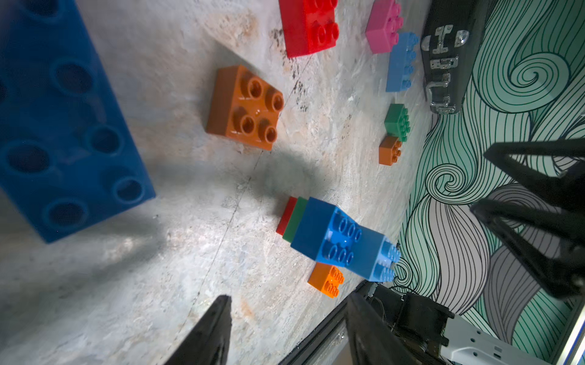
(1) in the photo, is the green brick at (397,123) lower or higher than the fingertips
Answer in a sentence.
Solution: The green brick at (397,123) is higher in the photo.
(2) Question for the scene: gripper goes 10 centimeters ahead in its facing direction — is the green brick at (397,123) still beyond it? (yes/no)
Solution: Yes.
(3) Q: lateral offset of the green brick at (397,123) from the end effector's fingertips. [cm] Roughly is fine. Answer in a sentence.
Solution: The lateral move that lines the hand up with the green brick at (397,123) is 16 centimeters right.
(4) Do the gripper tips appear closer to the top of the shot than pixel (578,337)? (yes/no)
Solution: Yes.
